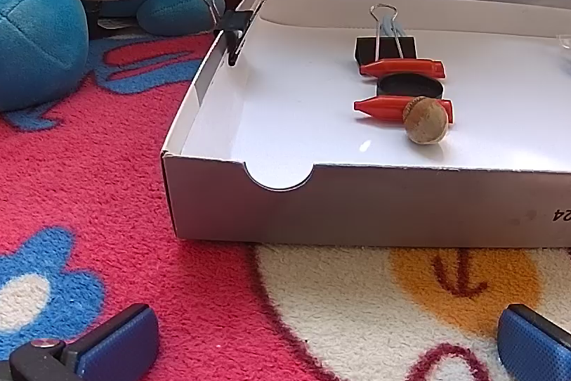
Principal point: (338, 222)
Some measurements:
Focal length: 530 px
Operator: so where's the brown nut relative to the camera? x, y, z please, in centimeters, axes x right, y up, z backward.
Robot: (4.1, 2.7, -21.8)
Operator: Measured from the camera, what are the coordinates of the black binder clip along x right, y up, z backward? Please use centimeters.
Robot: (3.1, 7.7, -28.5)
